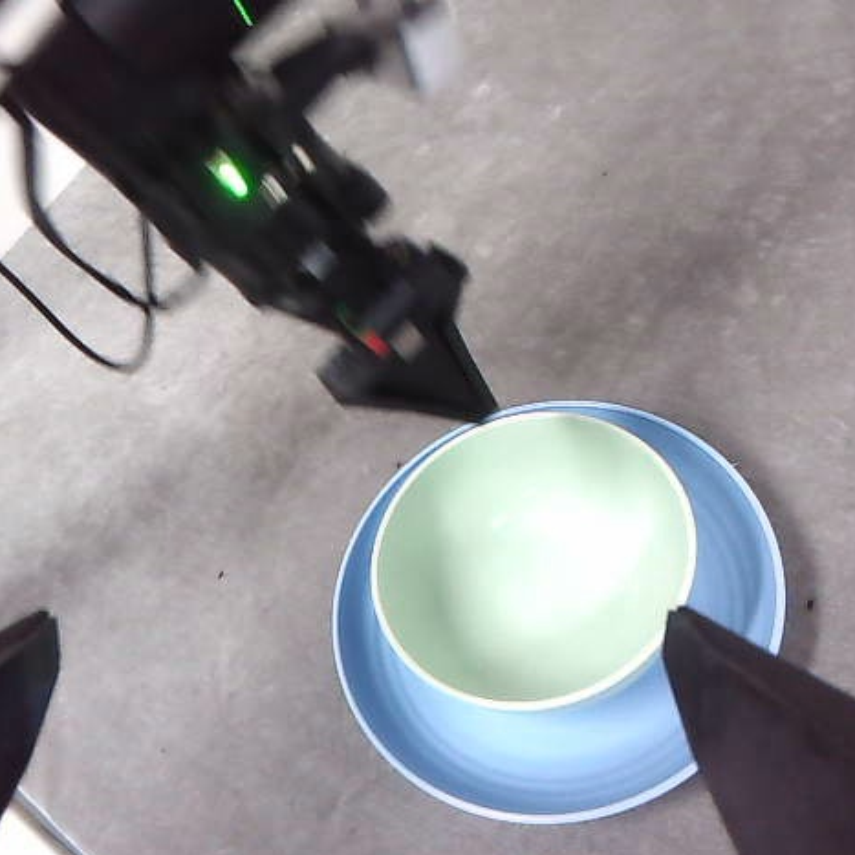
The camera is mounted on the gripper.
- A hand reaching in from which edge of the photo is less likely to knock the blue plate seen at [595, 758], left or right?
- Left.
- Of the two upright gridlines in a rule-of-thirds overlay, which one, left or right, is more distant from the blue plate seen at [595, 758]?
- Left.
